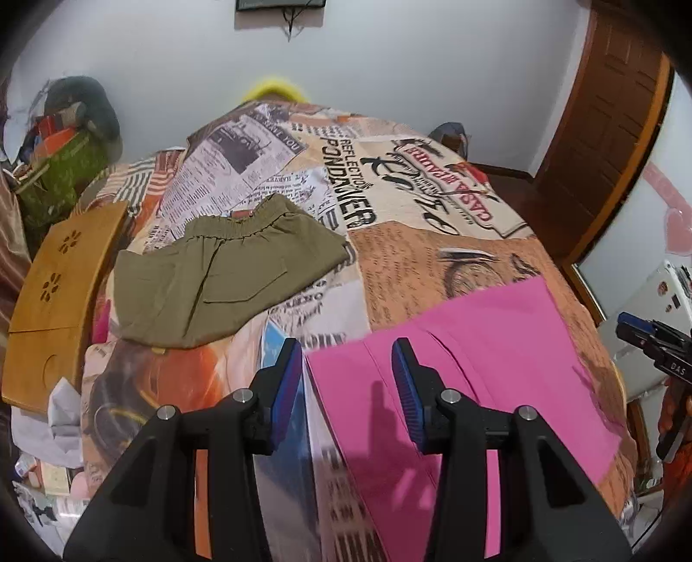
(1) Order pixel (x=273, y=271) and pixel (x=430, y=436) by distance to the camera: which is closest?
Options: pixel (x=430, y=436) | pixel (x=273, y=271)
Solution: pixel (x=430, y=436)
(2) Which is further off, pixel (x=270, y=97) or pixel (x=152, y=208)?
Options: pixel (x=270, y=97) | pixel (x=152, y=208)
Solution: pixel (x=270, y=97)
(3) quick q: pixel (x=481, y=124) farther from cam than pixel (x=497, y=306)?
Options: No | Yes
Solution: Yes
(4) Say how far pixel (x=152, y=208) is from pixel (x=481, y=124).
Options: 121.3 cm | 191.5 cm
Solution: 191.5 cm
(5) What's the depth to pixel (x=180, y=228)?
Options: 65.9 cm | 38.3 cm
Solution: 38.3 cm
